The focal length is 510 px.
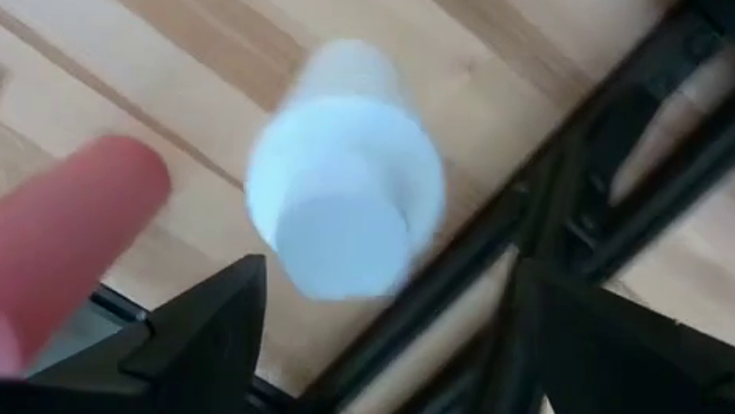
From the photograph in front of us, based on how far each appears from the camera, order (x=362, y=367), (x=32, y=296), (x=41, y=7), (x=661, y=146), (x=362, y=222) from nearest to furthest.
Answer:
(x=362, y=222)
(x=32, y=296)
(x=41, y=7)
(x=661, y=146)
(x=362, y=367)

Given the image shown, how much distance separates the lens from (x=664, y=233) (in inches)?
9.99

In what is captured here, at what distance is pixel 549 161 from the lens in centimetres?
24.0

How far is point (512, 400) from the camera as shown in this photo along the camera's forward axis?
18.3cm

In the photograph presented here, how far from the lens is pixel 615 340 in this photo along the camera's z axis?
2.97 inches

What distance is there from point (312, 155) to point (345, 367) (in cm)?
21.6

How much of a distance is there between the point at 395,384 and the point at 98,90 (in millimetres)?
230

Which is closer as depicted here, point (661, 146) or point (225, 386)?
point (225, 386)

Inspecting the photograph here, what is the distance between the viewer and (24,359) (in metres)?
0.147

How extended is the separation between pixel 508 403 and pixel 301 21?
0.180 m

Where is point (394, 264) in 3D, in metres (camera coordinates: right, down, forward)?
(0.005, 0.012, 0.107)

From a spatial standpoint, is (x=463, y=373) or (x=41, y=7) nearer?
(x=41, y=7)

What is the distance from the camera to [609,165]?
219 millimetres

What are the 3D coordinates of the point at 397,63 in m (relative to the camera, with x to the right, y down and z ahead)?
(0.014, -0.067, 0.241)

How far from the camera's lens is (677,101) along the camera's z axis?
0.825 feet

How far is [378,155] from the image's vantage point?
0.388 feet

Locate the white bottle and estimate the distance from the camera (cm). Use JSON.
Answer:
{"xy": [345, 212], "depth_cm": 10.4}

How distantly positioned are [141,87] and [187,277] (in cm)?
10.8
